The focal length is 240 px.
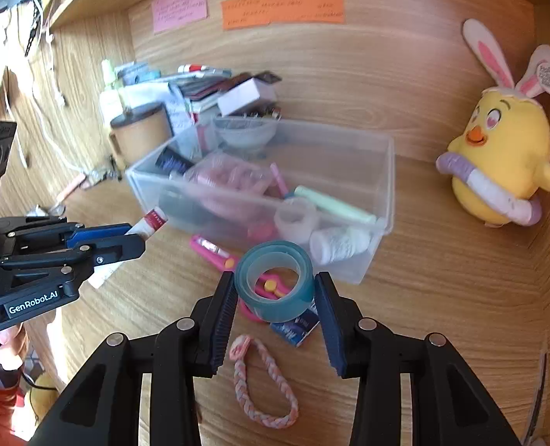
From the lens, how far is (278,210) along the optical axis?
6.70 inches

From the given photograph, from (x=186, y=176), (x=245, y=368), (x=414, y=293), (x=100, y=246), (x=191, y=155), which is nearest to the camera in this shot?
(x=100, y=246)

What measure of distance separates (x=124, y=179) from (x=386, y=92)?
46.5cm

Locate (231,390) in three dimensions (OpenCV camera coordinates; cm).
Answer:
(-3.1, 11.9, 13.8)

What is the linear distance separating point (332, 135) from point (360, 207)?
0.305ft

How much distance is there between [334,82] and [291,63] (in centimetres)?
7.7

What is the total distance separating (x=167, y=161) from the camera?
0.783ft

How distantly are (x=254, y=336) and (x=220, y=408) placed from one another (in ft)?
0.208

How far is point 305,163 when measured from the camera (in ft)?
1.045

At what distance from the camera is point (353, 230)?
0.510ft

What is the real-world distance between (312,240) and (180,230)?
0.528ft

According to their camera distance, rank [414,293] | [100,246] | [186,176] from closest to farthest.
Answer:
1. [100,246]
2. [414,293]
3. [186,176]

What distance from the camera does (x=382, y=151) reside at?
255mm

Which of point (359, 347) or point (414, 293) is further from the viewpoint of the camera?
point (414, 293)

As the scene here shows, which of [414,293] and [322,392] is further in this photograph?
[414,293]

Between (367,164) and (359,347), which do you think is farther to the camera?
(367,164)

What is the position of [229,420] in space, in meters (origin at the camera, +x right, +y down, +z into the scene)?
(-0.031, 0.136, 0.120)

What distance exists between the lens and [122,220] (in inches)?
11.19

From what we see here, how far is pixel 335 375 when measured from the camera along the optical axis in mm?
141

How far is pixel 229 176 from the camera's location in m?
0.239

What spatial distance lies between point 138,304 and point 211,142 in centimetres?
25.2

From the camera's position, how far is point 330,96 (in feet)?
1.118

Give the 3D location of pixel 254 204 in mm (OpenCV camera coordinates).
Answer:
(-15, -14, 177)
